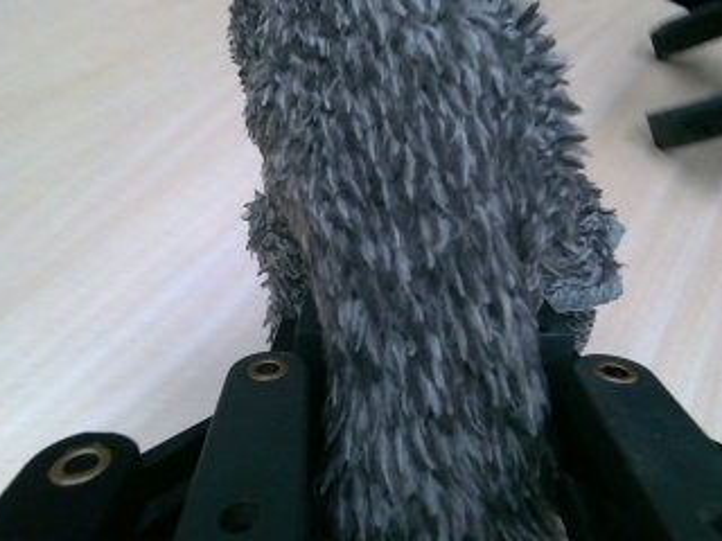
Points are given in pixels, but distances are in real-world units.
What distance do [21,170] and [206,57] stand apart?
0.117 metres

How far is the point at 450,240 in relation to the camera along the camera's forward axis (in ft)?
0.237

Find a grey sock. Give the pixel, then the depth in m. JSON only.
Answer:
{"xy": [423, 226], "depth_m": 0.072}

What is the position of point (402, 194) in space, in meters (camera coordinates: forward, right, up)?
(0.073, 0.006, 0.011)

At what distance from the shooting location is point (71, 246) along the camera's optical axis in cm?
21.2

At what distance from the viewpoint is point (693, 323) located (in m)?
0.224

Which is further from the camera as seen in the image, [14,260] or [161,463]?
[14,260]

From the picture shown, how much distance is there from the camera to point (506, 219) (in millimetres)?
75

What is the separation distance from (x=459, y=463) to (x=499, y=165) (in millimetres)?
45

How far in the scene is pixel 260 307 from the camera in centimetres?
20.6

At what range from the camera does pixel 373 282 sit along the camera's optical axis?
0.239 feet

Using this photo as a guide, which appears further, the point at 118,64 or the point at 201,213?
the point at 118,64

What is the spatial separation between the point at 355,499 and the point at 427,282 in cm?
3.3

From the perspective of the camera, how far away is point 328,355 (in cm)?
7.7

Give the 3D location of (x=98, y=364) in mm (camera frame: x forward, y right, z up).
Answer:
(187, -100, -36)

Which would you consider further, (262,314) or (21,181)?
(21,181)

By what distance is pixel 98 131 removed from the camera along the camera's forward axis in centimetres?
24.7

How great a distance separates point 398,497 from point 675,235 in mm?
247
